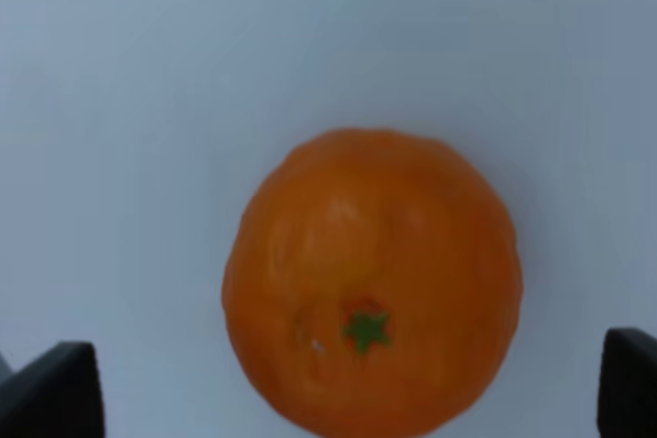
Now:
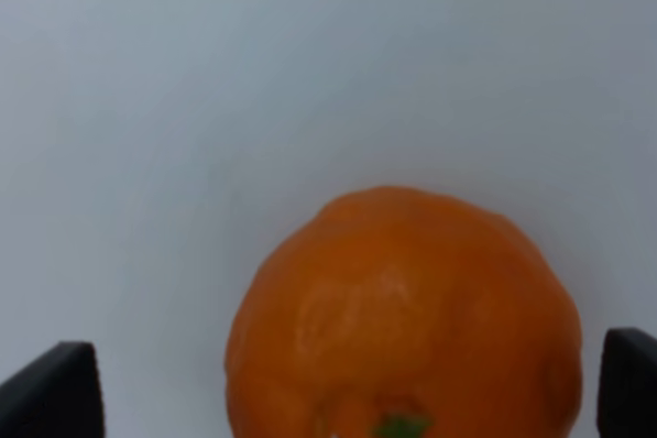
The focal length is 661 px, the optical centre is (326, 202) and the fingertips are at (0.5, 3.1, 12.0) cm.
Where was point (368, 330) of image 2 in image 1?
[324, 249]
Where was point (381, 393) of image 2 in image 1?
[344, 299]
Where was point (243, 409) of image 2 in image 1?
[240, 332]
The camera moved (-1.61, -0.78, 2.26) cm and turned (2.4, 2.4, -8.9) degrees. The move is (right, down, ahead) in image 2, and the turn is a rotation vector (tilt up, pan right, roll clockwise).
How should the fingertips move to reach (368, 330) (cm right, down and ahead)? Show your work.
In image 1: (324, 249)
Lens distortion: small
Corrected for the turn = (324, 249) rotated by (-2.4, -2.4, 8.9) degrees = (287, 274)
Disparity in x = 287 − 368 = -81 px
Pixels from centre = 287 − 326 = -39 px
Depth = (focal length × move right − pixels from centre × move ahead) / disparity = (661 × (-1.61) − (-39) × 2.26) / (-81) = (-1064.21 − (-88.14)) / (-81) = -976.07 / (-81) = 12.1 cm
Right of the camera = (x − centre x) × depth / focal length = (368 − 326) × 12.1 / 661 = 0.8 cm
Down from the camera = (y − centre y) × depth / focal length = (330 − 202) × 12.1 / 661 = 2.3 cm
From the fingertips = (right, down, depth) − fingertips = (0.8, 2.3, 12.1) − (0.5, 3.1, 12.0) = (0.3, -0.8, 0.1) cm
If I closed now, would that point be between the fingertips? yes
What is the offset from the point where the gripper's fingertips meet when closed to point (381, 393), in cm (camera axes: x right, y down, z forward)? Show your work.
In image 1: (344, 299)
Lens distortion: small
Corrected for the turn = (344, 299) rotated by (-2.4, -2.4, 8.9) degrees = (299, 327)
Disparity in x = 299 − 381 = -82 px
Pixels from centre = 299 − 326 = -27 px
Depth = (focal length × move right − pixels from centre × move ahead) / disparity = (661 × (-1.61) − (-27) × 2.26) / (-82) = (-1064.21 − (-61.02)) / (-82) = -1003.19 / (-82) = 12.2 cm
Right of the camera = (x − centre x) × depth / focal length = (381 − 326) × 12.2 / 661 = 1.0 cm
Down from the camera = (y − centre y) × depth / focal length = (393 − 202) × 12.2 / 661 = 3.5 cm
From the fingertips = (right, down, depth) − fingertips = (1.0, 3.5, 12.2) − (0.5, 3.1, 12.0) = (0.5, 0.4, 0.2) cm
If I closed now, would that point be between the fingertips? yes
